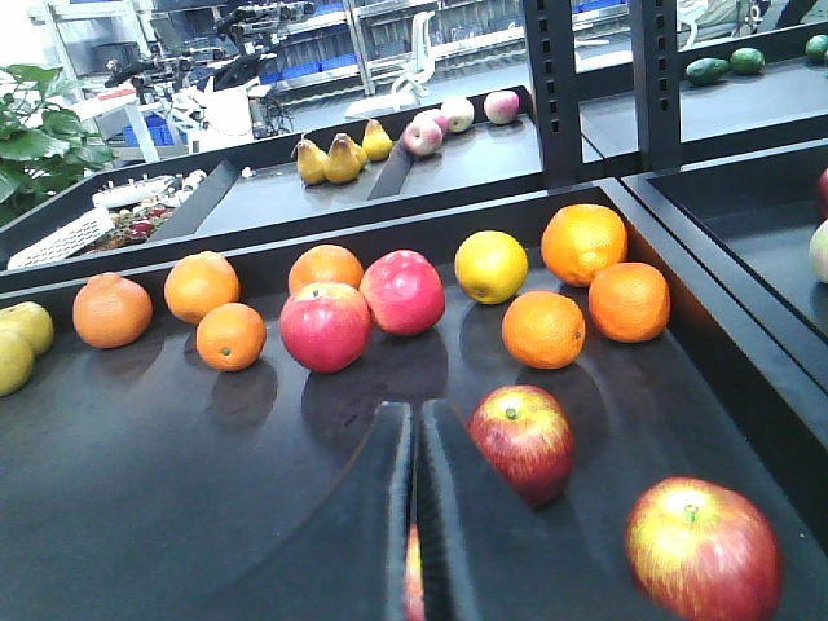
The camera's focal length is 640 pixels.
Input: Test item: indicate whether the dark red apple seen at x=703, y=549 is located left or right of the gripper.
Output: right
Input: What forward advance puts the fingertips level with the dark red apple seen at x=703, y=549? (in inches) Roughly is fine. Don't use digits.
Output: six inches
